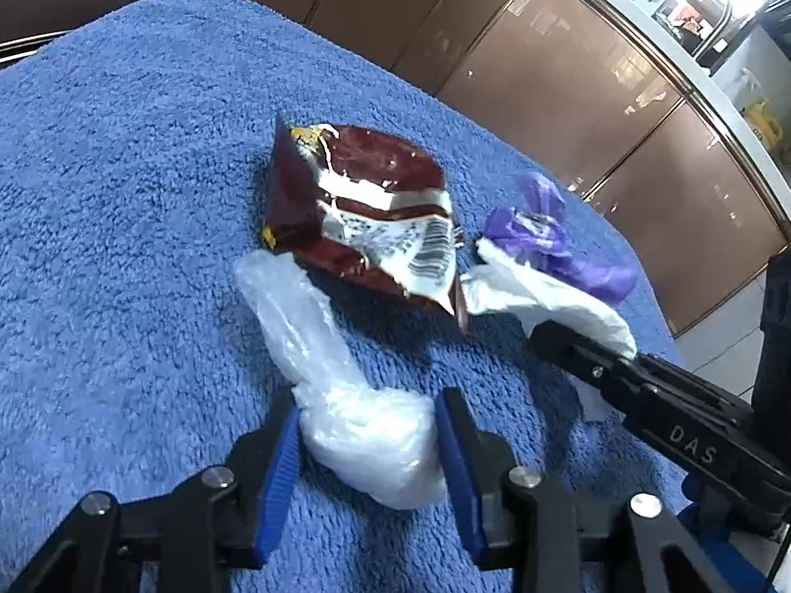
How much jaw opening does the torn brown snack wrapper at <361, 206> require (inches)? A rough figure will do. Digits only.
3
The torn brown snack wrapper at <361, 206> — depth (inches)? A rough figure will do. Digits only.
7
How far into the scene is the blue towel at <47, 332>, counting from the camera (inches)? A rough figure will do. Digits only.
4
